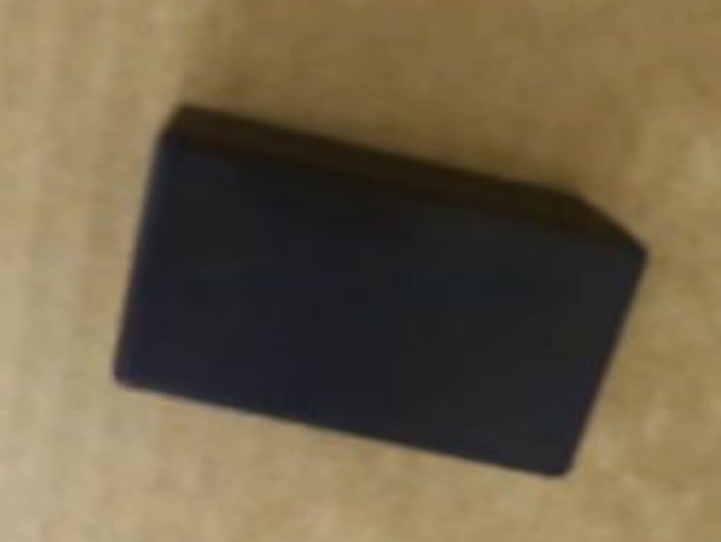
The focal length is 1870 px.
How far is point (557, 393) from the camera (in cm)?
14.1
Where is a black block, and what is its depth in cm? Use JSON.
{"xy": [334, 286], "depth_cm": 13.7}
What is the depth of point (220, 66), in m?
0.146
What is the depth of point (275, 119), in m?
0.148
